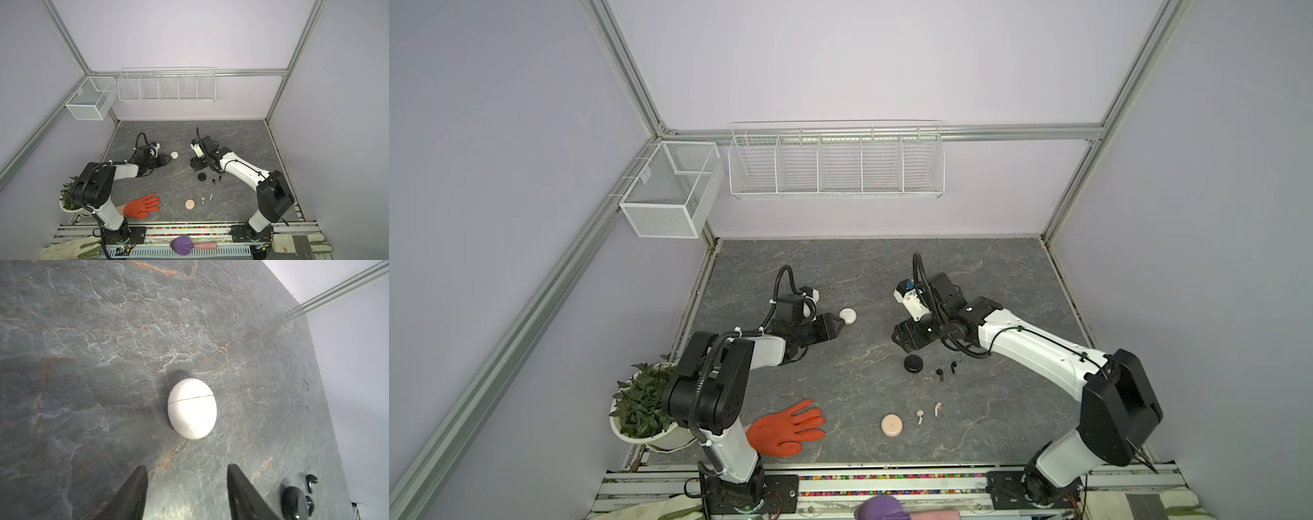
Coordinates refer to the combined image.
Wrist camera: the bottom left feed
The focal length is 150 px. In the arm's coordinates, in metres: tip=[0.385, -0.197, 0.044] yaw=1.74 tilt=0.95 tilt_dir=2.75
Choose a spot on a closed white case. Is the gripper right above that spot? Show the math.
Closed white case: pixel (192, 408)
Where the gripper would land: (160, 468)
Error right in the image ~ 0.017 m
Error up in the image ~ 0.044 m
Image right, in the arm's axes = (cos(yaw), sin(yaw)) = (cos(1.74), sin(1.74)) = (-0.168, 0.986)
Image up, in the arm's axes = (-sin(yaw), cos(yaw)) = (-0.986, -0.168)
Move = error right * image right + error up * image up = 0.017 * (-0.168, 0.986) + 0.044 * (-0.986, -0.168) = (-0.046, 0.009) m
New position = tip + move = (0.385, -0.197) + (-0.046, 0.009) = (0.339, -0.188) m
Distance to move = sqrt((-0.046)**2 + 0.009**2) = 0.047 m
Lined up (within 0.02 m)? 0.047 >= 0.02, so no
